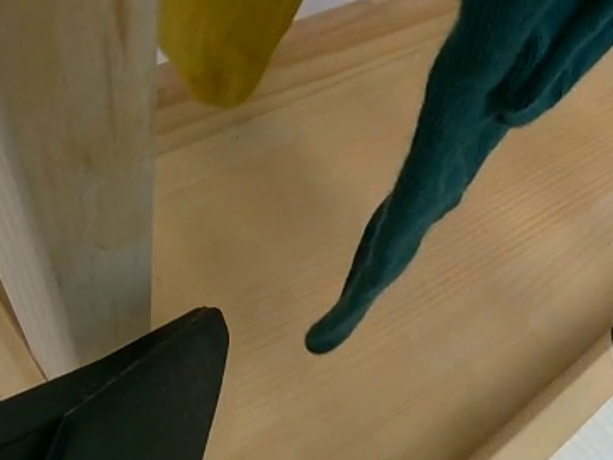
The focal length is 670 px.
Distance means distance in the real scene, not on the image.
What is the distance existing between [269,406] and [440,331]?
0.092 metres

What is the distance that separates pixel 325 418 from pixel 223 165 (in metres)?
0.136

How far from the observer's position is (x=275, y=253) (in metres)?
0.327

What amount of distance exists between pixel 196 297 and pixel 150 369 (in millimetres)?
194

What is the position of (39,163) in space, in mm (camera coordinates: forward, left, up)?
(79, 29, 7)

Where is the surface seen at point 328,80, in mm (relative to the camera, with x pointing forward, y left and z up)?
(380, -13, 85)

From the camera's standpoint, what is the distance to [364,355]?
310 mm

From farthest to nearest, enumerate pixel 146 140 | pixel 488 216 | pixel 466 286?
pixel 488 216 → pixel 466 286 → pixel 146 140

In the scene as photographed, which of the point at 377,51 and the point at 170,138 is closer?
the point at 170,138

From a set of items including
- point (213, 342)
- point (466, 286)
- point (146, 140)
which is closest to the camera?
point (146, 140)

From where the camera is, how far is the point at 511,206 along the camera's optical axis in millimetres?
371

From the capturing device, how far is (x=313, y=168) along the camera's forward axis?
1.166 feet

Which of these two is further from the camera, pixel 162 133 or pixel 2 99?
pixel 162 133

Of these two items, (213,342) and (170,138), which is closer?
(213,342)

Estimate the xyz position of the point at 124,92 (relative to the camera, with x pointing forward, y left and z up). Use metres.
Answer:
(0.077, 0.020, 0.015)

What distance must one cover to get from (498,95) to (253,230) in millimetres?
243

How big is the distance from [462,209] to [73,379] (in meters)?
0.285

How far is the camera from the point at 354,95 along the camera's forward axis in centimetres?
38.6

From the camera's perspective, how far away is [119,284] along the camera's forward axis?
4.62 inches

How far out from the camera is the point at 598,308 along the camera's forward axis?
1.141 ft

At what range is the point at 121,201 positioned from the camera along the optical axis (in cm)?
9.6

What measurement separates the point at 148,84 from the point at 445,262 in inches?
11.08

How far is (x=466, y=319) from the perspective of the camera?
0.329 meters
